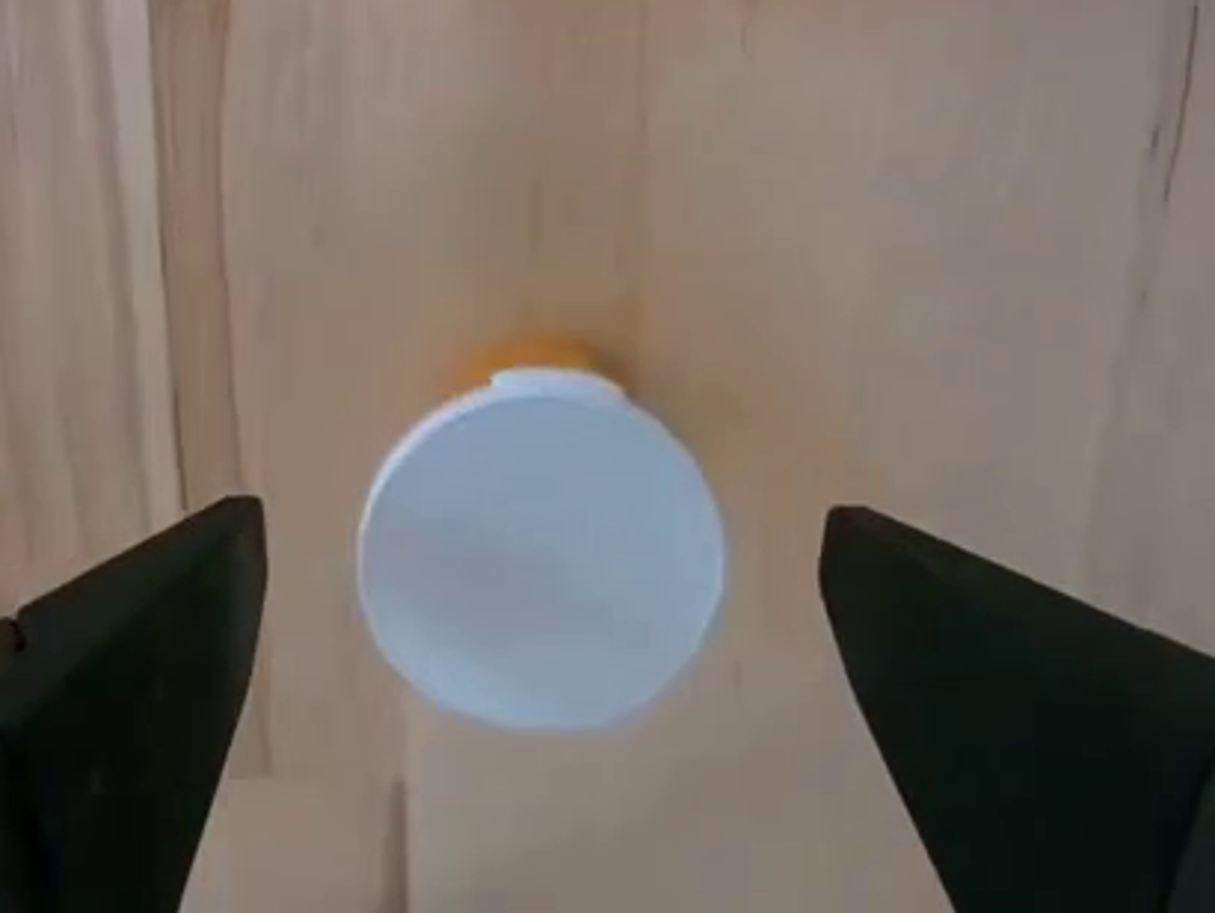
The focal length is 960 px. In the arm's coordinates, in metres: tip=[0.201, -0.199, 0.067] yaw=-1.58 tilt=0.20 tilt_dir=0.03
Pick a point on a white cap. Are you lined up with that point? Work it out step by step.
White cap: pixel (540, 526)
Where the gripper would land: (554, 532)
Offset right in the picture ≈ -0.001 m
Offset up in the picture ≈ 0.001 m
Picture right, in the arm's axes = (cos(yaw), sin(yaw)) = (cos(-1.58), sin(-1.58)) = (-0.009, -1.000)
Picture up, in the arm's axes = (-sin(yaw), cos(yaw)) = (1.000, -0.009)
Move = offset right × picture right + offset up × picture up = -0.001 × (-0.009, -1.000) + 0.001 × (1.000, -0.009) = (0.001, 0.001) m
Goal = tip + move = (0.201, -0.199) + (0.001, 0.001) = (0.202, -0.198) m
Distance to move = √(0.001² + 0.001²) = 0.001 m
Lined up (within 0.02 m)? 0.001 < 0.02, so yes
